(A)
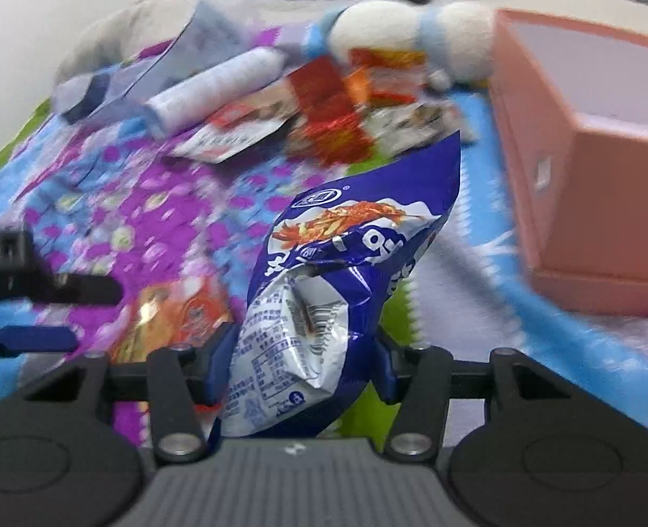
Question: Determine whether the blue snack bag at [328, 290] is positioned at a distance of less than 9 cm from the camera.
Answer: No

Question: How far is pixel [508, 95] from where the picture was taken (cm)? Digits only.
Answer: 30.1

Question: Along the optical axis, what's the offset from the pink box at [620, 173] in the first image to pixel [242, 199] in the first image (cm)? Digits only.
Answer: 18.5

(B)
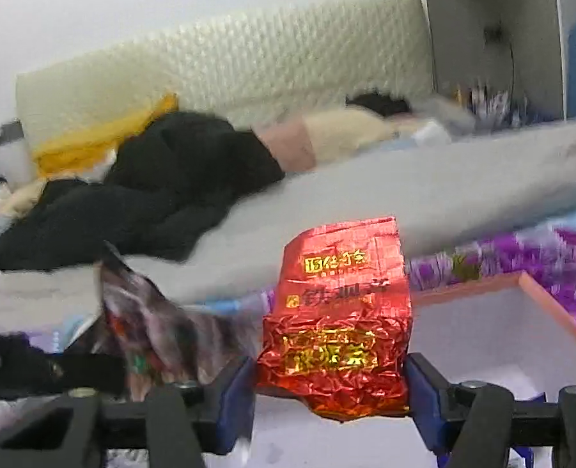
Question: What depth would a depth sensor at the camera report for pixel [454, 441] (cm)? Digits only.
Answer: 8.7

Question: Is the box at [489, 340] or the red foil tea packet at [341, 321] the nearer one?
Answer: red foil tea packet

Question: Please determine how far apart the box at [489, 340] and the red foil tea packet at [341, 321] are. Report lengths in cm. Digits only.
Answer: 39.1

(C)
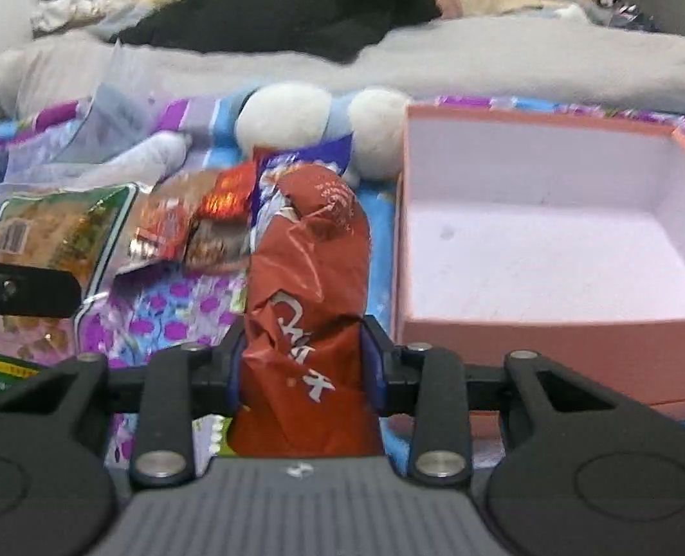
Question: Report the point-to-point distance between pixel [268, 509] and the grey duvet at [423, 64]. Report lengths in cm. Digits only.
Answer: 80.3

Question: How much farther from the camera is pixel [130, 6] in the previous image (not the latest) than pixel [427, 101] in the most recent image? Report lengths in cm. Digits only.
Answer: 116.7

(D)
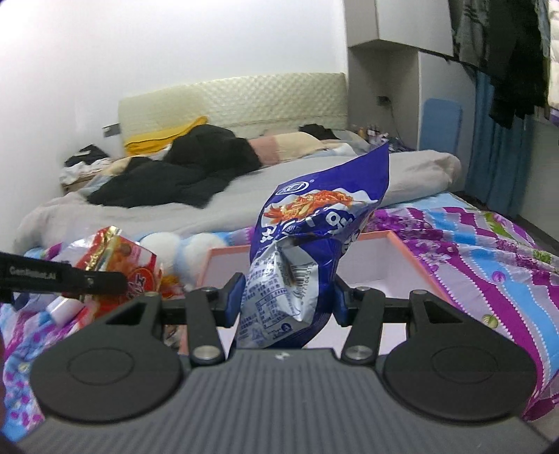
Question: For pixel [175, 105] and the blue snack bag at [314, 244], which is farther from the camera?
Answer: pixel [175, 105]

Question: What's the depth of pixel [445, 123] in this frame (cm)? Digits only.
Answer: 144.2

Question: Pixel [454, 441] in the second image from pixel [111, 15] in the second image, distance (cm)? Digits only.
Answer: 215.8

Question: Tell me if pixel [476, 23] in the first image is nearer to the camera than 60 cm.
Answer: Yes

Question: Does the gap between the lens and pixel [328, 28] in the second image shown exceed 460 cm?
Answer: No

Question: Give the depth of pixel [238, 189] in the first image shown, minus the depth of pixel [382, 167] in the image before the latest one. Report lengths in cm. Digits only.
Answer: -19.6

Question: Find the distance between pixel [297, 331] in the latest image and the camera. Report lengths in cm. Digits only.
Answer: 10.5

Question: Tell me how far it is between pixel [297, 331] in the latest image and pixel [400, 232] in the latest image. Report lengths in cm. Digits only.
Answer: 59.8

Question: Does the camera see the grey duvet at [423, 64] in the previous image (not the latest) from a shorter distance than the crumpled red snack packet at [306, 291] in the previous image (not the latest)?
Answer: No

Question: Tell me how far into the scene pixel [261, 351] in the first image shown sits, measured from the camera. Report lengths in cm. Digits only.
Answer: 11.5

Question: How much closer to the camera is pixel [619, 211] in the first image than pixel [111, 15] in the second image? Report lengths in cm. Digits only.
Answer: 166.3

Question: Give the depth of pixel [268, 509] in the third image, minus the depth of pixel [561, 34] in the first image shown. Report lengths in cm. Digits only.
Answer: -27.5

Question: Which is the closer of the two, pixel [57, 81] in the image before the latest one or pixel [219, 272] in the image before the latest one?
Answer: pixel [219, 272] in the image before the latest one

